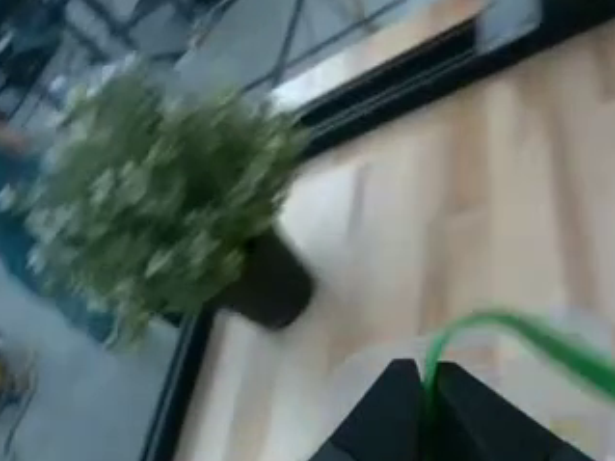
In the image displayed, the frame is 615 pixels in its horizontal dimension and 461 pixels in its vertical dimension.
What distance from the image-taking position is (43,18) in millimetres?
4446

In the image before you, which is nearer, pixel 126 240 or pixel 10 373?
pixel 126 240

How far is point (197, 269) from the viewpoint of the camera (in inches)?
15.47

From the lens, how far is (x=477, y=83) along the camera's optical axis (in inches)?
21.31

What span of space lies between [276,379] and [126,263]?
0.149 meters

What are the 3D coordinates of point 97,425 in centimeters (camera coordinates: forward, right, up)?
(222.7, -73.5, -68.8)

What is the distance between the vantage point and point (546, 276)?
1.214 feet

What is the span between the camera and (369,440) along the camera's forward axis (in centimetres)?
7.3

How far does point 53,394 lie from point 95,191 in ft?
8.058

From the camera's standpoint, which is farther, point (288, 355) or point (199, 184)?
point (288, 355)

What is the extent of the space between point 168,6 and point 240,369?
15.032 feet

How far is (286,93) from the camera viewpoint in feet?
2.489

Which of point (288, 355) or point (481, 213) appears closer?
point (481, 213)

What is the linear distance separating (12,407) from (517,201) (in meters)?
2.791

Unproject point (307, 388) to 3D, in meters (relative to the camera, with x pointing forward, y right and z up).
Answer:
(0.443, 0.001, -0.114)

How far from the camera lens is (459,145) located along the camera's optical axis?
502 mm

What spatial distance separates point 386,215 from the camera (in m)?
0.508

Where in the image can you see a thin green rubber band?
(585, 369)
